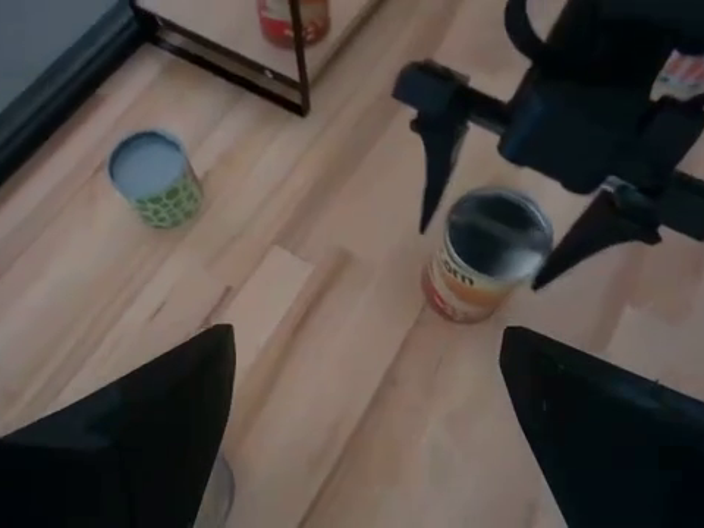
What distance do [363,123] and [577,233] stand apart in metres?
0.246

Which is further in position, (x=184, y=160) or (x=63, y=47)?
(x=63, y=47)

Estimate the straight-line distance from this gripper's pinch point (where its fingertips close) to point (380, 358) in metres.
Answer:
0.274

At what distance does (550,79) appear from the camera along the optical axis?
21.7cm

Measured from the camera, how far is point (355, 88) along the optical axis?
0.478 metres

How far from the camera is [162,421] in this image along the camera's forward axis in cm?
6.8

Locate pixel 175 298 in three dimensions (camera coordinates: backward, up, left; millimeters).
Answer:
(-393, -29, 149)

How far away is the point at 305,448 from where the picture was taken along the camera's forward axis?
1.157 ft

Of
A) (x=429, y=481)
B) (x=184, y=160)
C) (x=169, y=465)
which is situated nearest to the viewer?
(x=169, y=465)

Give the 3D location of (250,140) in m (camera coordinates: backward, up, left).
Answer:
(-0.453, 0.119, 0.099)

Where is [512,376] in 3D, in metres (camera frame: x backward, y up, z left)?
(-0.103, -0.024, -0.034)

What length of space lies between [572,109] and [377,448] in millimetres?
263

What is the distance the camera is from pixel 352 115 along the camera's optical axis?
0.466 m

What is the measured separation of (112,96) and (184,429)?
0.492 m

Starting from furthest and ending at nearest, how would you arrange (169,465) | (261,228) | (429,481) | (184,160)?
(261,228), (184,160), (429,481), (169,465)

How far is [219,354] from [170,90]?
1.505 feet

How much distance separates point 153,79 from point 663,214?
0.463 metres

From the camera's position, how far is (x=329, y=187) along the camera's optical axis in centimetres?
43.4

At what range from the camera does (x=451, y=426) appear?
36.1 centimetres

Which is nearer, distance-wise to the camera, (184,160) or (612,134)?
(612,134)

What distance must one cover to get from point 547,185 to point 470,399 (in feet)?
0.683

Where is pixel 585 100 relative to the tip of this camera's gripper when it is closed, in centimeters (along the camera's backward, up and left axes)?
(-9.7, 9.0, -9.4)

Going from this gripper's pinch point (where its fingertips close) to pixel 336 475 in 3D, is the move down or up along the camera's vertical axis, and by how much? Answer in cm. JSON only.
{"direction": "down", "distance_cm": 13.6}

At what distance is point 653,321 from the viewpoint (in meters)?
0.393

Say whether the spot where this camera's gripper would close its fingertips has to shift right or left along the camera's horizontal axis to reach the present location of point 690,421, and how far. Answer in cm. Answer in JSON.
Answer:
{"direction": "right", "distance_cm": 4.0}

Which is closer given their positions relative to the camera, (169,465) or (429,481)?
(169,465)

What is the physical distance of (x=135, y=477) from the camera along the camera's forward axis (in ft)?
0.200
